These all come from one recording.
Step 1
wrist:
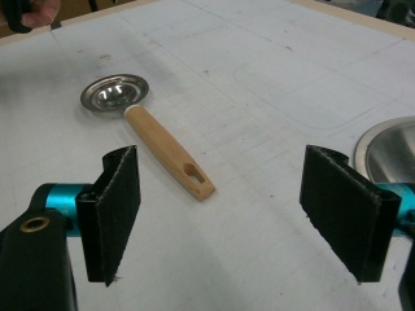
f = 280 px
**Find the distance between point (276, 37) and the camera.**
About 40.5 centimetres

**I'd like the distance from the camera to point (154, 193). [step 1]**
About 21.7 centimetres

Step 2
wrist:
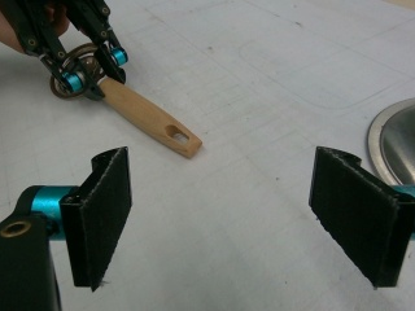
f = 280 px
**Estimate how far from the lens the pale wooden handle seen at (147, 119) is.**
About 22.6 centimetres

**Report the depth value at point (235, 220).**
About 17.7 centimetres

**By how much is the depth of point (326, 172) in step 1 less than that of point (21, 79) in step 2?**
21.6 centimetres

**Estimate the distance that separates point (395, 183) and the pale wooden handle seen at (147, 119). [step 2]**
About 17.9 centimetres

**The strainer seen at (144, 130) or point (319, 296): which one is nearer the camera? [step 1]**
Point (319, 296)

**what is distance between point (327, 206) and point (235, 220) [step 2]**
About 8.7 centimetres

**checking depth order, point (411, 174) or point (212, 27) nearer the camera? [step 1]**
Point (411, 174)

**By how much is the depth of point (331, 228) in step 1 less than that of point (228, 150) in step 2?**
12.8 centimetres

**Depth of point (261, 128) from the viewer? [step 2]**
About 23.2 centimetres

